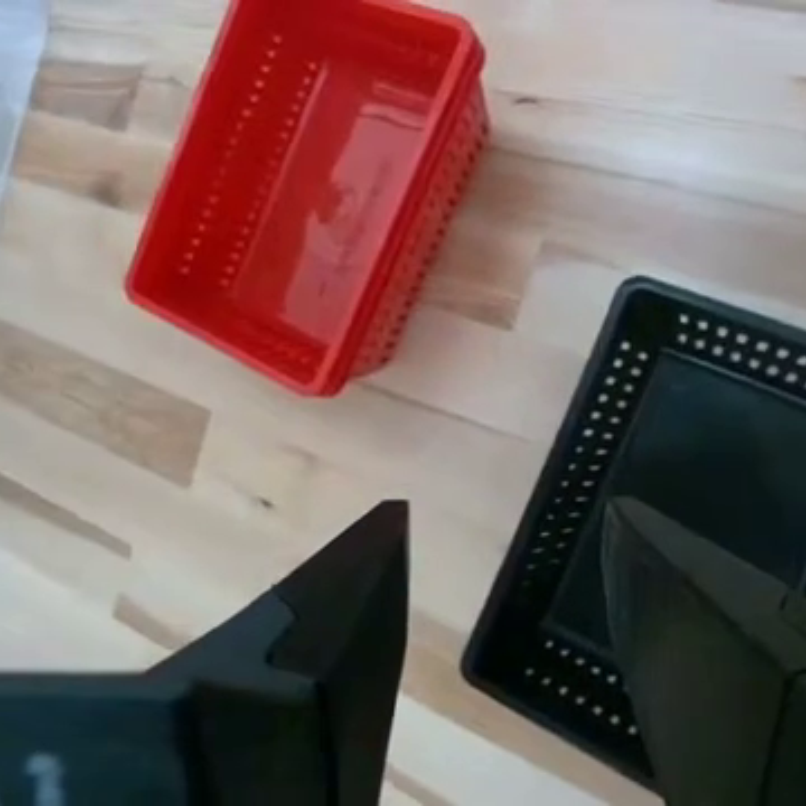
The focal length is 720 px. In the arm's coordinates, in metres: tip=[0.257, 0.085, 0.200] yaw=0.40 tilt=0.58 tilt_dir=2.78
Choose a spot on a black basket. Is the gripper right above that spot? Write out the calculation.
Black basket: at (719, 504)
Where the gripper would land: (671, 463)
Error right in the image: about 0.019 m
Error up in the image: about -0.017 m
Image right, in the arm's axes = (cos(yaw), sin(yaw)) = (cos(0.40), sin(0.40)) = (0.921, 0.389)
Image up, in the arm's axes = (-sin(yaw), cos(yaw)) = (-0.389, 0.921)
Move = error right * image right + error up * image up = 0.019 * (0.921, 0.389) + (-0.017) * (-0.389, 0.921) = (0.024, -0.008) m
Goal = tip + move = (0.257, 0.085) + (0.024, -0.008) = (0.281, 0.077) m
Length of the move = sqrt(0.024^2 + (-0.008)^2) = 0.025 m
Lined up (within 0.02 m)? 0.025 >= 0.02, so no
